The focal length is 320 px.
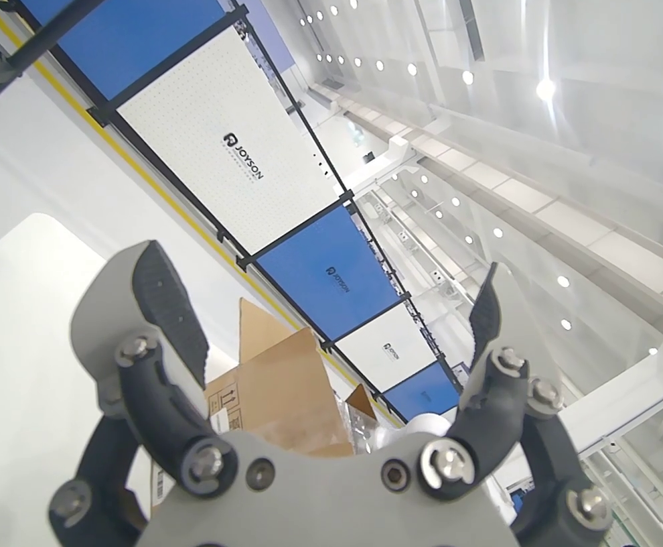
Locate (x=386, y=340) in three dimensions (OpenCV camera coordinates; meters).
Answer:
(0.677, 0.817, 3.972)

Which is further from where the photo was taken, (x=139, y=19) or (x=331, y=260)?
(x=331, y=260)

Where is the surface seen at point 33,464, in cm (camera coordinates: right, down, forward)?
(-30.7, 19.7, 31.7)

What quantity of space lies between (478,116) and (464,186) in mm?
2101

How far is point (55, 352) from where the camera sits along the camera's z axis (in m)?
0.40

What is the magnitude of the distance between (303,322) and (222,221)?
142.0 centimetres

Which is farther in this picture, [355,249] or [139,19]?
[355,249]

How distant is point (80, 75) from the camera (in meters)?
1.81

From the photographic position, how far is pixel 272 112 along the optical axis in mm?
2208

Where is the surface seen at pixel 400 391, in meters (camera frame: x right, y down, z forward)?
(0.993, 1.689, 4.692)

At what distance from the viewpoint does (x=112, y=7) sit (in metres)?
1.66

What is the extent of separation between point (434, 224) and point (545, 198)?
3.25m

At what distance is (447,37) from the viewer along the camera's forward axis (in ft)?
26.51

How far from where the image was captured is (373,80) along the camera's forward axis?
11.37 m

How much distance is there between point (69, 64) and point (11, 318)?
229.2cm

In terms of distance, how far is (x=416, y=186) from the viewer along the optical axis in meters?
11.01

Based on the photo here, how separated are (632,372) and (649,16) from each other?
6.87 metres

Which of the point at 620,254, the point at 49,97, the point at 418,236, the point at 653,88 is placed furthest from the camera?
the point at 418,236

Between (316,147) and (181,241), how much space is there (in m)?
1.23

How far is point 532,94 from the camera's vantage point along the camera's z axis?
737.7 centimetres

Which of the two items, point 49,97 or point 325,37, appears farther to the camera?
point 325,37

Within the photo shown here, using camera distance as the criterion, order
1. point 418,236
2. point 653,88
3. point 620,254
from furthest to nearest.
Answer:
point 418,236 > point 620,254 > point 653,88

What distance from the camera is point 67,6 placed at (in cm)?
38.0
